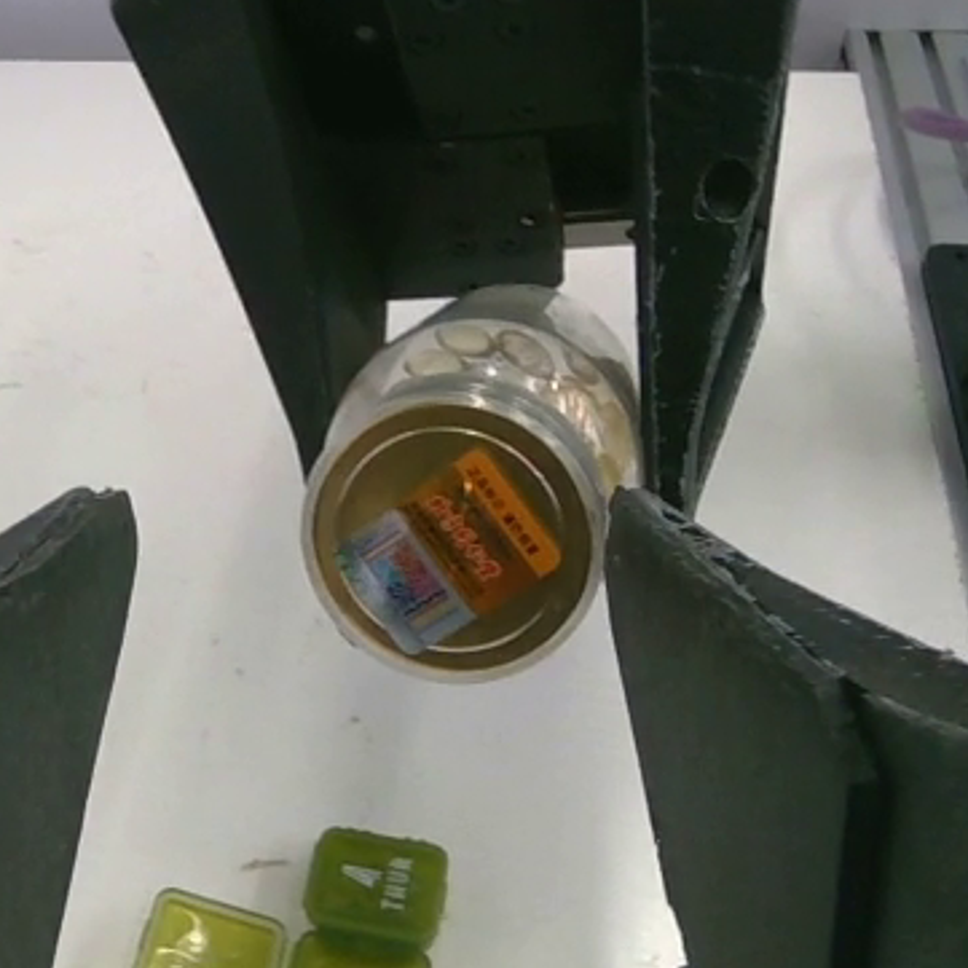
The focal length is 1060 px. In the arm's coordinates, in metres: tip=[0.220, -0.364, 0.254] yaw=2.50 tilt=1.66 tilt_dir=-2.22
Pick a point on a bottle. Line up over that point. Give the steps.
Bottle: pixel (484, 443)
Going straight down, the gripper lands at: (363, 516)
Offset right in the picture ≈ 0.017 m
Offset up in the picture ≈ -0.005 m (measured parallel to the ground, though from here the point appears above the landing spot)
Picture right, in the arm's axes = (cos(yaw), sin(yaw)) = (cos(2.50), sin(2.50)) = (-0.801, 0.598)
Picture up, in the arm's axes = (-sin(yaw), cos(yaw)) = (-0.598, -0.801)
Move = offset right · picture right + offset up · picture up = 0.017 · (-0.801, 0.598) + (-0.005) · (-0.598, -0.801) = (-0.011, 0.014) m
New position = tip + move = (0.220, -0.364) + (-0.011, 0.014) = (0.209, -0.350) m
Length of the move = √((-0.011)² + 0.014²) = 0.018 m
Already lined up (within 0.02 m)? 0.018 < 0.02, so yes
